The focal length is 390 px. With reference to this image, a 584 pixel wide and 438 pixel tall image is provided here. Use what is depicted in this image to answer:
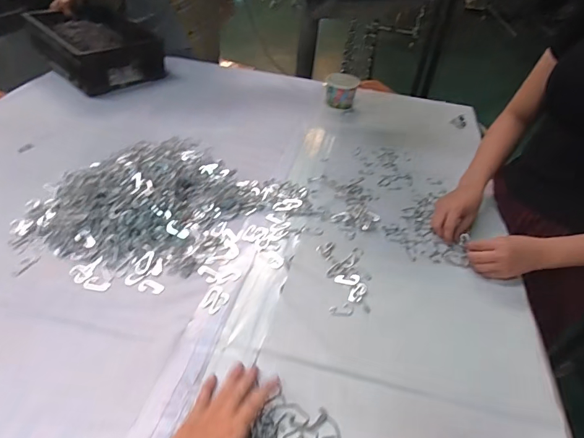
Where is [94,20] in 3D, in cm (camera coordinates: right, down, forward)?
(-62.5, -62.7, 124.2)

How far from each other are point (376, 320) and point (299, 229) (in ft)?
0.727

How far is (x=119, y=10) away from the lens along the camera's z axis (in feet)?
4.186

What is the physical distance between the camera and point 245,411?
1.428 feet

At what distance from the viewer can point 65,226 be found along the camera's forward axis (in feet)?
2.196

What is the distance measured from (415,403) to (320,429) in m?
0.131

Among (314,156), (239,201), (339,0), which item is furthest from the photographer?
(339,0)

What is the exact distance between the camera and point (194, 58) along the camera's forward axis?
1395 millimetres

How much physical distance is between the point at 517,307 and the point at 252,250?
17.20 inches

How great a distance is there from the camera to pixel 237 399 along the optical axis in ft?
1.503

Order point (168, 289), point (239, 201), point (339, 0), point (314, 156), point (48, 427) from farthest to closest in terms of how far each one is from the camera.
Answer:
point (339, 0)
point (314, 156)
point (239, 201)
point (168, 289)
point (48, 427)

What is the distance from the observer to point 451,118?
1119 millimetres

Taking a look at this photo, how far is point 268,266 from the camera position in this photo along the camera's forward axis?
654 millimetres

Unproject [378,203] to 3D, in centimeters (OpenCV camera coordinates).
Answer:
(17.9, -3.1, 80.7)

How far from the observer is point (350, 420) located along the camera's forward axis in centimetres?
47.5

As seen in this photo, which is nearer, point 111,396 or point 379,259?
point 111,396

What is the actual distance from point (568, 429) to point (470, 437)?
125mm

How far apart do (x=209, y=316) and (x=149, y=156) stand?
331mm

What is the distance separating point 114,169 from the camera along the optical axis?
26.85 inches

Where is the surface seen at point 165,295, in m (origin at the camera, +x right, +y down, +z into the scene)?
(-0.193, 0.116, 0.597)

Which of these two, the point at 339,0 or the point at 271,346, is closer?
the point at 271,346

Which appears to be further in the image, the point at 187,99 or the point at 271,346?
the point at 187,99

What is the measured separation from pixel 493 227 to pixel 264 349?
1.712 feet
